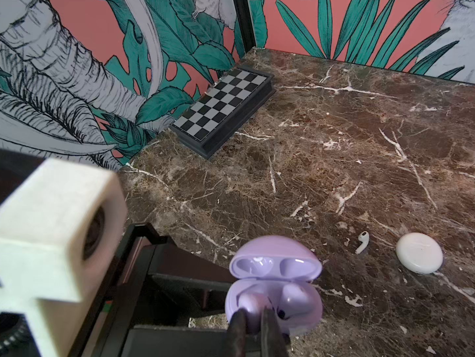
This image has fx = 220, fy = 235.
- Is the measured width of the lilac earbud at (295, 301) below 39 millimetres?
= yes
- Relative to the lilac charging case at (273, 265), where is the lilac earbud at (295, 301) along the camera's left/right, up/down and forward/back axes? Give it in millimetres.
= right 11, down 16 and back 3
